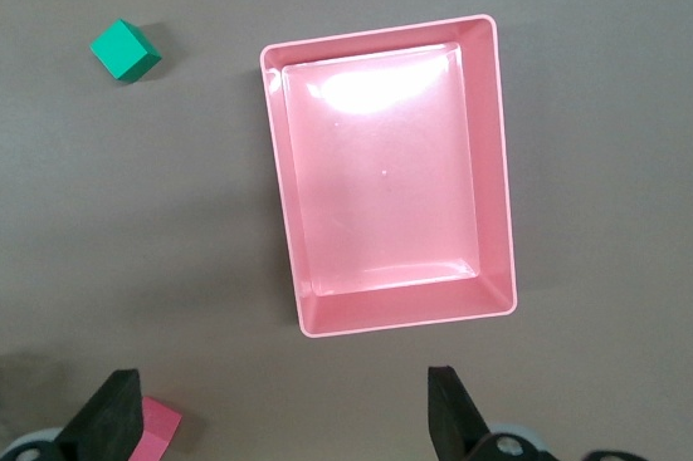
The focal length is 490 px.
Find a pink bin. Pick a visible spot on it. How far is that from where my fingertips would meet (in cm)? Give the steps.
Where the fingertips would meet: pixel (285, 374), depth ≈ 16.4 cm
Pink bin: pixel (491, 158), depth ≈ 54.2 cm
Ahead = object depth - fingertip depth = 54.2 - 16.4 = 37.8 cm
Right of the fingertips ≈ 20.5 cm
Down from the fingertips ≈ -10.3 cm
Total distance = sqrt(ahead^2 + right^2 + down^2) = sqrt(37.8^2 + 20.5^2 + (-10.3)^2) = 44.2 cm
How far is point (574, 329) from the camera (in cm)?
63.8
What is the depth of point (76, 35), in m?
0.596
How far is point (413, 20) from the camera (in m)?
0.580
